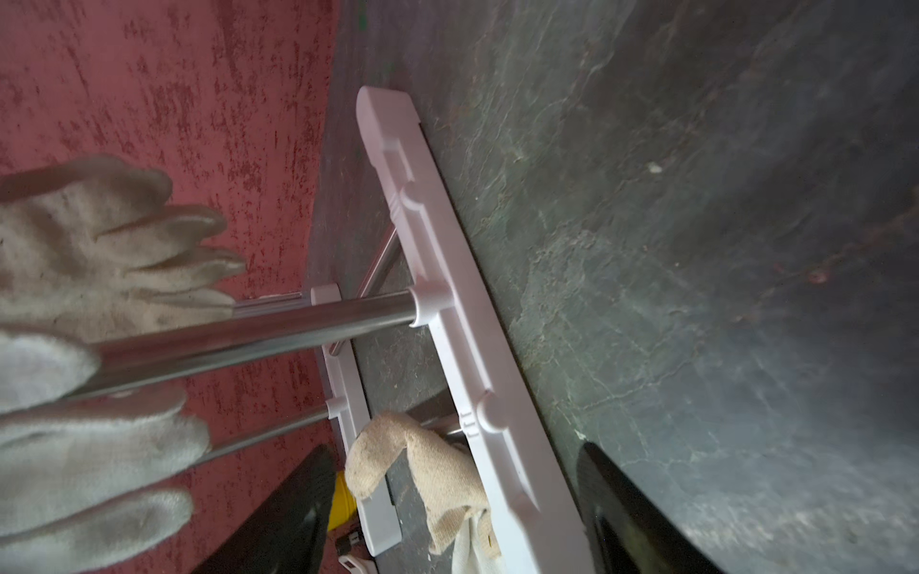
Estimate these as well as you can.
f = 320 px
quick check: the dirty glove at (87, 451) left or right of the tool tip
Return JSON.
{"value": "left"}
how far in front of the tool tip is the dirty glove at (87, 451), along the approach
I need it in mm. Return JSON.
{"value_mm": 26}
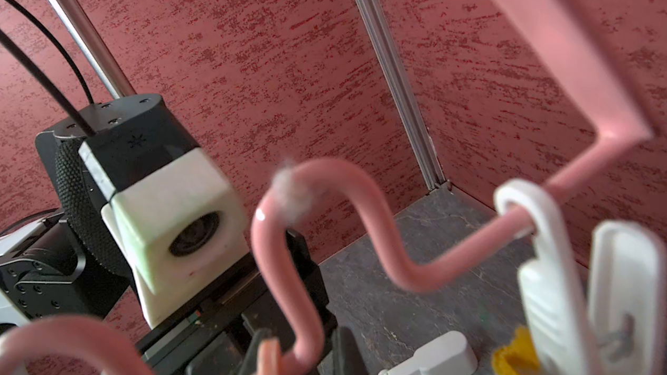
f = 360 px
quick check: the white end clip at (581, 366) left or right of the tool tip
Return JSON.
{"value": "right"}
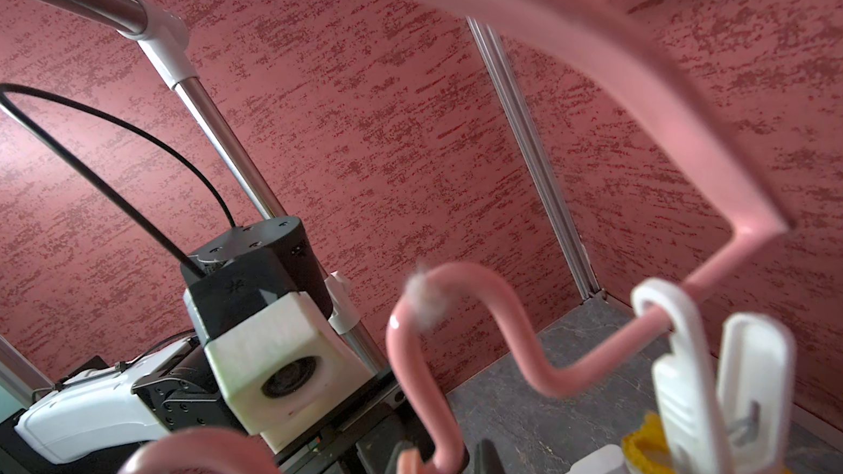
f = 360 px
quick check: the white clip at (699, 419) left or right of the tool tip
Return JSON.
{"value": "right"}
